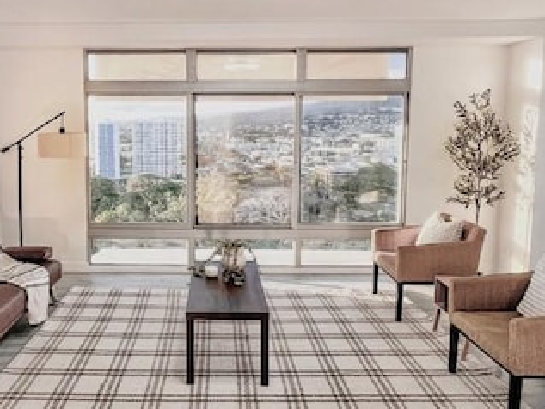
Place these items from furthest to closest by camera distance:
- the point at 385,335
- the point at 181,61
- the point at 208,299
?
the point at 181,61 → the point at 385,335 → the point at 208,299

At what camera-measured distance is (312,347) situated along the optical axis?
3.67 metres

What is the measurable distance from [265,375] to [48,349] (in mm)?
1569

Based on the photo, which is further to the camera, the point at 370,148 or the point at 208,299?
the point at 370,148

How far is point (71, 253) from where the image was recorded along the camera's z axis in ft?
17.2

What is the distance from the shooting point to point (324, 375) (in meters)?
3.29

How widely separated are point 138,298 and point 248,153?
1.97 meters

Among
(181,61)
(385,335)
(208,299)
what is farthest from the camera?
(181,61)

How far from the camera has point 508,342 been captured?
9.22 ft

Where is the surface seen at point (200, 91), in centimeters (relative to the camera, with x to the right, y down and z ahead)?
(-81, -123, 510)

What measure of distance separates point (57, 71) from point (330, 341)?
3.83 metres

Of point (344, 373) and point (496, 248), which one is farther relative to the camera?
point (496, 248)

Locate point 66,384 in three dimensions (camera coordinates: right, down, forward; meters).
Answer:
(-1.30, 1.11, 2.95)

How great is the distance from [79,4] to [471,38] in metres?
3.54

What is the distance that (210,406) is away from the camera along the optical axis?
9.32 ft

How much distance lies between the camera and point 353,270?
5605 millimetres

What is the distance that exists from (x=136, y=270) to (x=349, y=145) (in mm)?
2750

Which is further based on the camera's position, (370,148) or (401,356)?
(370,148)

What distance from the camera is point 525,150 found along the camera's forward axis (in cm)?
502

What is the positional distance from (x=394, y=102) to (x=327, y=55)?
2.93 ft

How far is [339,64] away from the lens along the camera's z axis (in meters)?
5.28

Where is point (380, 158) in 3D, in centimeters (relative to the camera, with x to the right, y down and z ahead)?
(115, -53, 555)

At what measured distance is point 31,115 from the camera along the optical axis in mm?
4915
